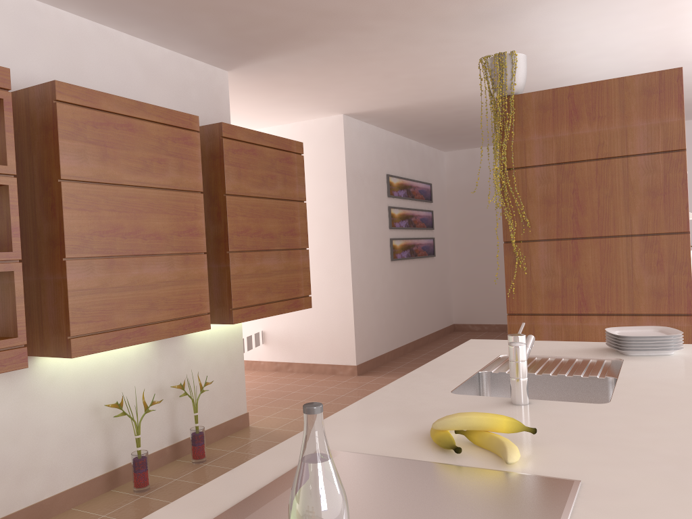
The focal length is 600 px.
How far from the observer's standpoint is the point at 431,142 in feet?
24.7

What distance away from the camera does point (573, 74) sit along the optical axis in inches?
187

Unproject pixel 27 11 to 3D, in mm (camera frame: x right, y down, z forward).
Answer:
(-1525, -1186, 2869)

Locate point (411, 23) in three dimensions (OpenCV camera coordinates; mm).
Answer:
(383, -1370, 3487)

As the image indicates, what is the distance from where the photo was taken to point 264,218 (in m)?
3.88

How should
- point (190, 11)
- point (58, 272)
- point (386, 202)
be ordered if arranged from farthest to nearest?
point (386, 202)
point (190, 11)
point (58, 272)

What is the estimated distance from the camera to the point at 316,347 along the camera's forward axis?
593 centimetres

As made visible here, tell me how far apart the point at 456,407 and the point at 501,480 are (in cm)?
49

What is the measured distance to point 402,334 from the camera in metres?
6.75

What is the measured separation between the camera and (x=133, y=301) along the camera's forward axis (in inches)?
114

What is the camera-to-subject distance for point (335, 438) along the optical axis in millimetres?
1294

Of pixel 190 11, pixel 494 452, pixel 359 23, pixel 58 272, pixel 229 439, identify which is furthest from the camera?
pixel 229 439

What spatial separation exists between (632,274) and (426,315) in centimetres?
447

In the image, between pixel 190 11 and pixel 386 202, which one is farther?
pixel 386 202

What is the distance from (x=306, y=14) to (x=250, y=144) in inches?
34.8

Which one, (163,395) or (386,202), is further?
(386,202)

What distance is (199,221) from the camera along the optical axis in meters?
3.33

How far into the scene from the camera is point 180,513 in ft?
3.12

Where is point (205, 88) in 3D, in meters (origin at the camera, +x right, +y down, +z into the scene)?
(-0.93, -1.13, 3.97)

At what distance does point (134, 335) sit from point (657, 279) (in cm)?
258

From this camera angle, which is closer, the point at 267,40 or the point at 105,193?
the point at 105,193

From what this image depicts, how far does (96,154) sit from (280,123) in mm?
3359

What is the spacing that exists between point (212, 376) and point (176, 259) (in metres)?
1.08
